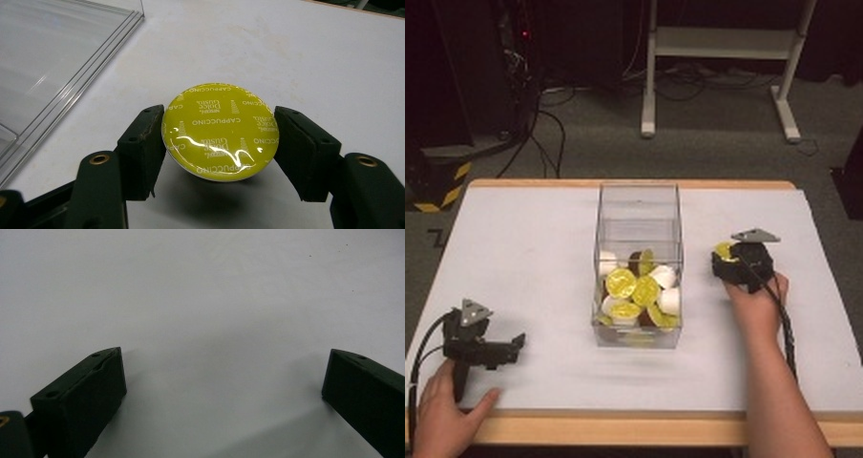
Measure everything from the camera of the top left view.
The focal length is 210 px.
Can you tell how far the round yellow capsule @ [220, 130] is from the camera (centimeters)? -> 8.6
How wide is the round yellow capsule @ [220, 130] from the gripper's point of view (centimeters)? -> 4.8
